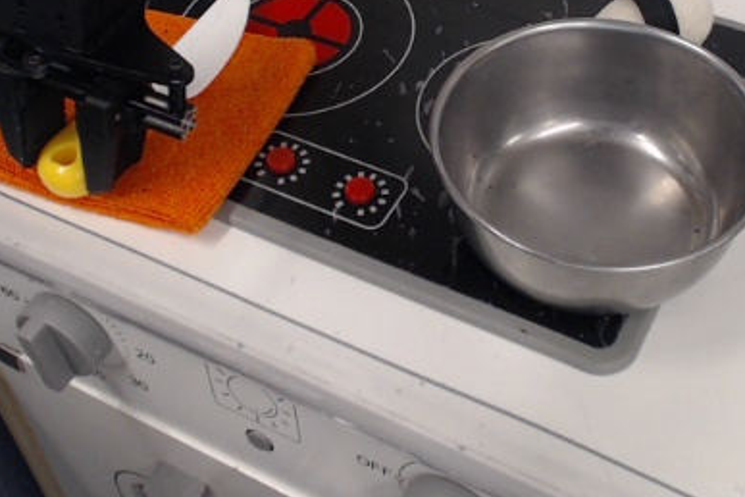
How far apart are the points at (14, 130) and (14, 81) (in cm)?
2.3
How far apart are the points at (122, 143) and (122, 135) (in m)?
0.003
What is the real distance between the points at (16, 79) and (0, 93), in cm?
0.9
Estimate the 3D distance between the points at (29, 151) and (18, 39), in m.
0.06
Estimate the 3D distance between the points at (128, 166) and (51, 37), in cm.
6.9
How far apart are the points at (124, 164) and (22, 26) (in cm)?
7.1
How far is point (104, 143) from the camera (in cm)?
42.6
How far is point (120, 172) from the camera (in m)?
0.45
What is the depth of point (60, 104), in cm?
46.4
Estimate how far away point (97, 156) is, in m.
0.43
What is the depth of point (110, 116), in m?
0.42
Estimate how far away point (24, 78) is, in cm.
43.4
